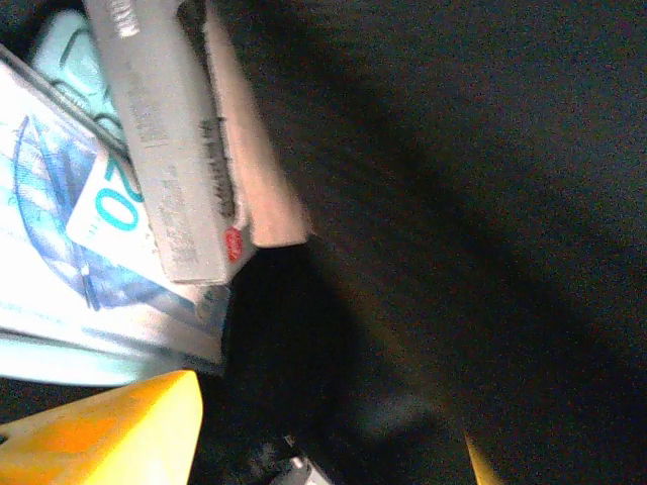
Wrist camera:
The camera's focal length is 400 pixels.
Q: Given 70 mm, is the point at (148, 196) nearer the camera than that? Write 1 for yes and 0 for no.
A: 0
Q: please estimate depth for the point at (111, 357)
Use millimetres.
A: Its depth is about 165 mm.
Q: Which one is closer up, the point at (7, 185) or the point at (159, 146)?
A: Closer: the point at (7, 185)
